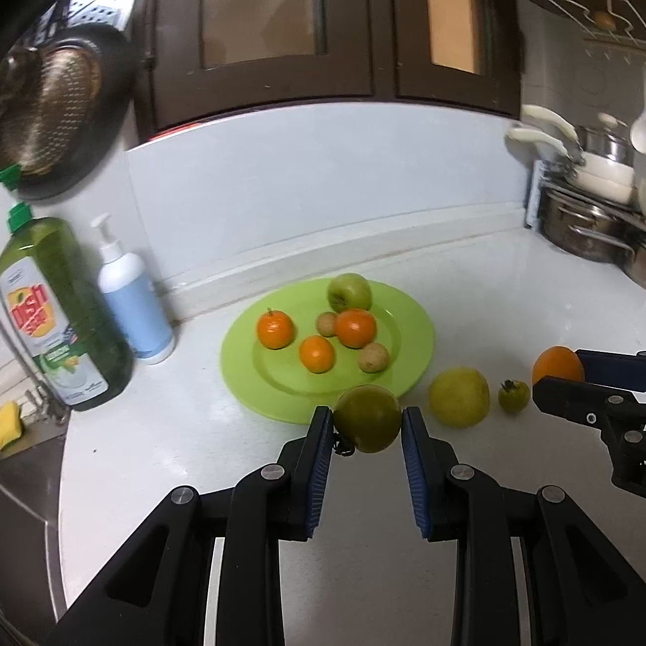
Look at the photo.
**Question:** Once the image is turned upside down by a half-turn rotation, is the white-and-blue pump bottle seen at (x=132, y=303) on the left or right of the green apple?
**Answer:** right

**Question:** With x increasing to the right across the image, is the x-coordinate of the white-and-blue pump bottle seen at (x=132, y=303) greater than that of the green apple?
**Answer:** no

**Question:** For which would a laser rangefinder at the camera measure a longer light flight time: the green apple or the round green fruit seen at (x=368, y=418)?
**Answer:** the green apple

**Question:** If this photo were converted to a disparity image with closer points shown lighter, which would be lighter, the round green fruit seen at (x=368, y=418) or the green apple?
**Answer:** the round green fruit

